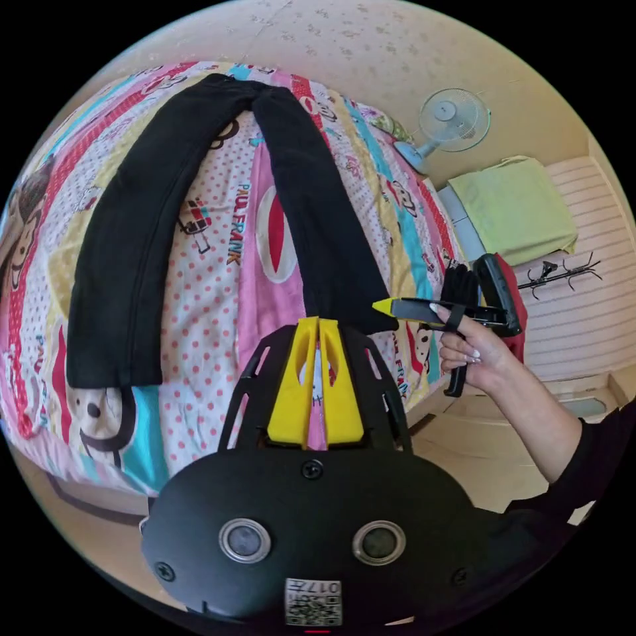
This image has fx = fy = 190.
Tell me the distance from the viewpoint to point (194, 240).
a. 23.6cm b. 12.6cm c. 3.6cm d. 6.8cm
a. 23.6cm
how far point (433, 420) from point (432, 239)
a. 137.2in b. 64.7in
b. 64.7in
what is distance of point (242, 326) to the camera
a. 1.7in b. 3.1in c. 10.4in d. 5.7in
c. 10.4in
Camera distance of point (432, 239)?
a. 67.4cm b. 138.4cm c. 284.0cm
a. 67.4cm
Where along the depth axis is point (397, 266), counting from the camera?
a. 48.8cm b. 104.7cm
a. 48.8cm
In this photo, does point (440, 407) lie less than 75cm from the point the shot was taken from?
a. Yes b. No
b. No
